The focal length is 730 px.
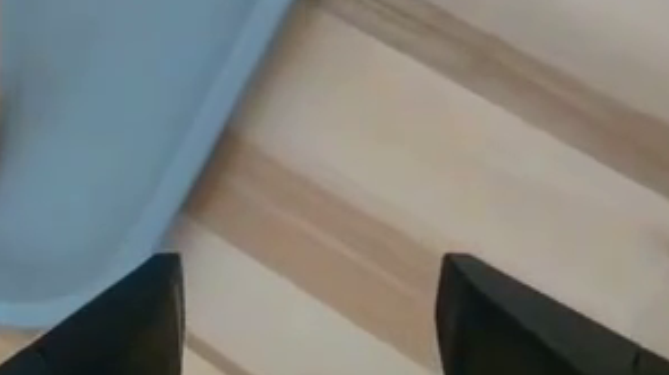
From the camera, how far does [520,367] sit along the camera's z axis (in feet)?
0.269

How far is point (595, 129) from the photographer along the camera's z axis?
250 millimetres

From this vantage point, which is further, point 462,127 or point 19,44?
point 19,44

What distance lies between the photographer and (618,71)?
0.247 m

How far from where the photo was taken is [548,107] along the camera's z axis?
0.824ft

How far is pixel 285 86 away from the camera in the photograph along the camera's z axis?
26.3cm

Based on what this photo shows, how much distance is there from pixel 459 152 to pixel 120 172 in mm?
125

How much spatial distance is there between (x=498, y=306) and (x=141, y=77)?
0.693 ft

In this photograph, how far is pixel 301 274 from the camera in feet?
0.878

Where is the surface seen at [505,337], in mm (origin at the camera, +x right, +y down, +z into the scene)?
(18, 17, 85)

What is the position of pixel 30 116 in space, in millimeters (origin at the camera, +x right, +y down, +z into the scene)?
(-121, -28, 279)

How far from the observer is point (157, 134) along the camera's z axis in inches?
10.67

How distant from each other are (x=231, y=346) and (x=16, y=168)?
11.1 centimetres

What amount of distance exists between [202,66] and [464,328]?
0.192m

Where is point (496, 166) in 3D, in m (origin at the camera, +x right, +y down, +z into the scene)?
(0.053, -0.007, 0.255)

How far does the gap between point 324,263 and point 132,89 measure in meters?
0.097

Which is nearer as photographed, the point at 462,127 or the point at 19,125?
the point at 462,127

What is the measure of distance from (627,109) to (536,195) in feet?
0.128

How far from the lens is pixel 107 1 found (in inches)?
10.65

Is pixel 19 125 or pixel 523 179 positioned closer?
pixel 523 179

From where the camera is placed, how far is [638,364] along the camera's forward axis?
0.247ft
